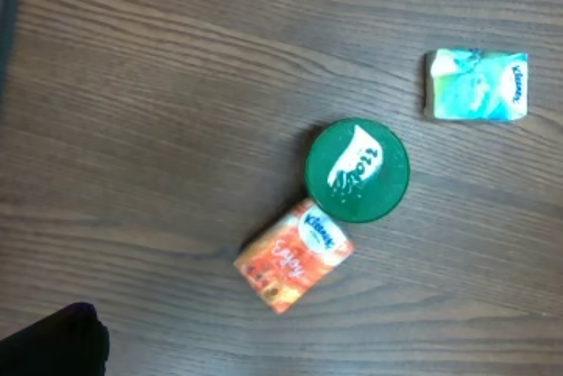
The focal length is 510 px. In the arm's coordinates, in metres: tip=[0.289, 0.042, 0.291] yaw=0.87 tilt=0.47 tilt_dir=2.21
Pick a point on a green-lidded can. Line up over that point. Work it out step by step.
Green-lidded can: at (357, 170)
Where the gripper would land: (305, 198)
Offset right in the picture: about 0.030 m
Offset up in the picture: about 0.022 m
Picture right, in the arm's axes = (cos(yaw), sin(yaw)) = (cos(0.87), sin(0.87)) = (0.645, 0.764)
Picture up, in the arm's axes = (-sin(yaw), cos(yaw)) = (-0.764, 0.645)
Move = offset right * picture right + offset up * picture up = 0.030 * (0.645, 0.764) + 0.022 * (-0.764, 0.645) = (0.003, 0.037) m
Target = tip + move = (0.289, 0.042) + (0.003, 0.037) = (0.292, 0.079) m
Length of the move = sqrt(0.003^2 + 0.037^2) = 0.037 m
Already lined up (within 0.02 m)? 0.037 >= 0.02, so no
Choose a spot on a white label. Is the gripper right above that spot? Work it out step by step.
White label: at (320, 231)
Where the gripper would land: (305, 198)
Offset right in the picture: about 0.011 m
Offset up in the picture: about -0.024 m
Picture right, in the arm's axes = (cos(yaw), sin(yaw)) = (cos(0.87), sin(0.87)) = (0.645, 0.764)
Picture up, in the arm's axes = (-sin(yaw), cos(yaw)) = (-0.764, 0.645)
Move = offset right * picture right + offset up * picture up = 0.011 * (0.645, 0.764) + (-0.024) * (-0.764, 0.645) = (0.025, -0.007) m
Target = tip + move = (0.289, 0.042) + (0.025, -0.007) = (0.314, 0.035) m
Length of the move = sqrt(0.025^2 + (-0.007)^2) = 0.026 m
Lined up (within 0.02 m)? 0.026 >= 0.02, so no
